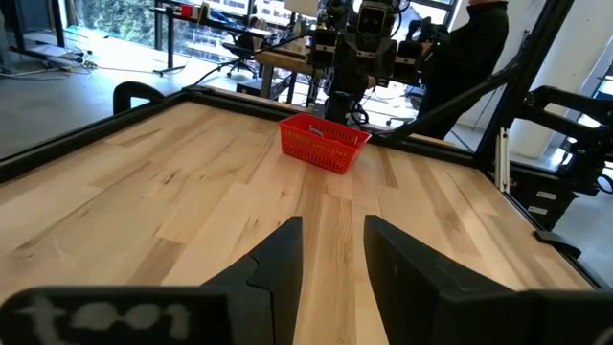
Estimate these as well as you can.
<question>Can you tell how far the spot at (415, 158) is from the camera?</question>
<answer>That's 0.699m.</answer>
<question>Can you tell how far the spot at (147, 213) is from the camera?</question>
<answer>That's 0.349m.</answer>
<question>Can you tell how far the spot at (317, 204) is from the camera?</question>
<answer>That's 0.441m.</answer>
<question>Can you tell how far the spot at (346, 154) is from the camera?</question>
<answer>That's 0.521m.</answer>
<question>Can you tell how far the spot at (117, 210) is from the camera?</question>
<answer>That's 0.343m.</answer>
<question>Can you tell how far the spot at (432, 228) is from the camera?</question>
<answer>That's 0.448m.</answer>
